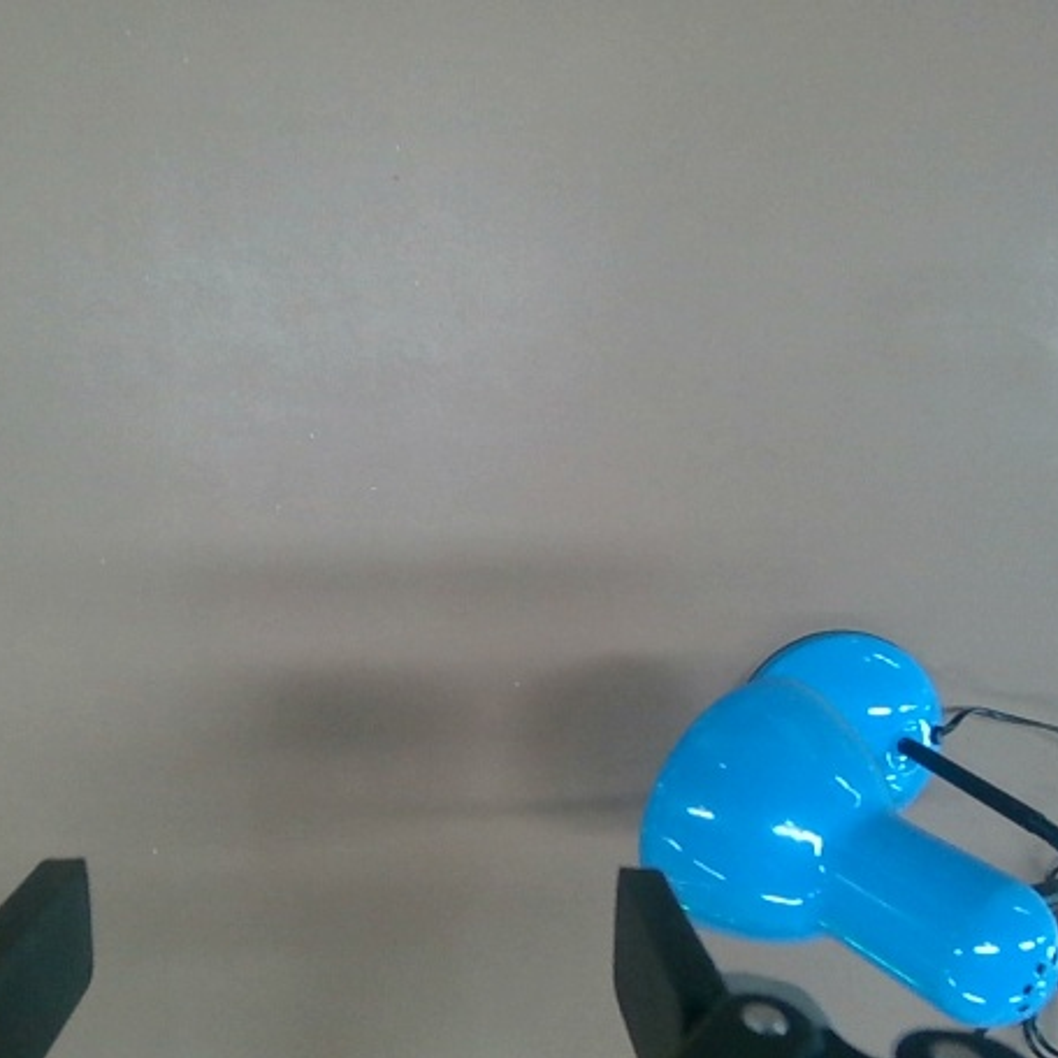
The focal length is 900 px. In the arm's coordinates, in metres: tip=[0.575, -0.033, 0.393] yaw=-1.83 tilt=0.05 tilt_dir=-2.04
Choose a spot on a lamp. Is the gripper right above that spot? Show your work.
Lamp: at (778, 836)
Spot straight below the gripper: (368, 577)
Gap right in the image: about 0.154 m
Gap up in the image: about -0.070 m
Image right, in the arm's axes = (cos(yaw), sin(yaw)) = (cos(-1.83), sin(-1.83)) = (-0.256, -0.967)
Image up, in the arm's axes = (-sin(yaw), cos(yaw)) = (0.967, -0.256)
Move = gap right * image right + gap up * image up = 0.154 * (-0.256, -0.967) + (-0.070) * (0.967, -0.256) = (-0.107, -0.131) m
New position = tip + move = (0.575, -0.033) + (-0.107, -0.131) = (0.468, -0.164) m
Length of the move = sqrt((-0.107)^2 + (-0.131)^2) = 0.169 m
Lined up (within 0.02 m)? 0.169 >= 0.02, so no
